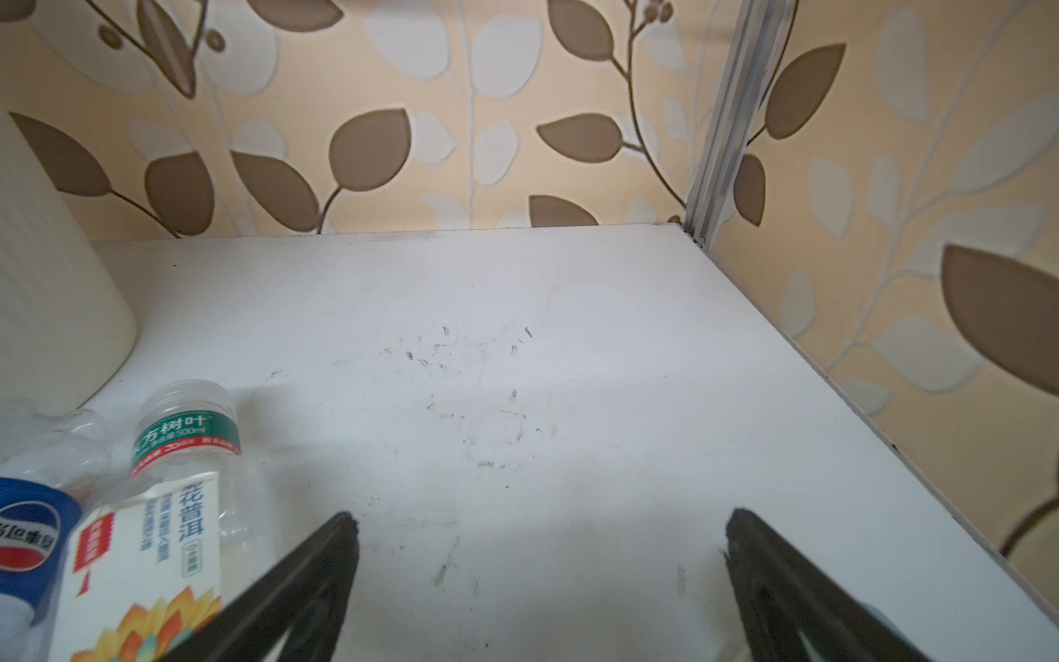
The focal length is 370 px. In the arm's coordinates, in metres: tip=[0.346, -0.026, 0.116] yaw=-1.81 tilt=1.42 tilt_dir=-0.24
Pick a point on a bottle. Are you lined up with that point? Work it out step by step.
Bottle: at (171, 548)
Spot straight below the gripper: below the picture
Error right in the picture ≈ -0.127 m
Error up in the picture ≈ 0.012 m
Picture right, in the arm's axes = (cos(yaw), sin(yaw)) = (cos(-1.81), sin(-1.81)) = (-0.237, -0.972)
Picture up, in the arm's axes = (-sin(yaw), cos(yaw)) = (0.972, -0.237)
Move = error right × picture right + error up × picture up = -0.127 × (-0.237, -0.972) + 0.012 × (0.972, -0.237) = (0.042, 0.121) m
Goal = tip + move = (0.346, -0.026) + (0.042, 0.121) = (0.388, 0.095) m
Length of the move = √(0.042² + 0.121²) = 0.128 m
Lined up (within 0.02 m)? 0.128 ≥ 0.02, so no
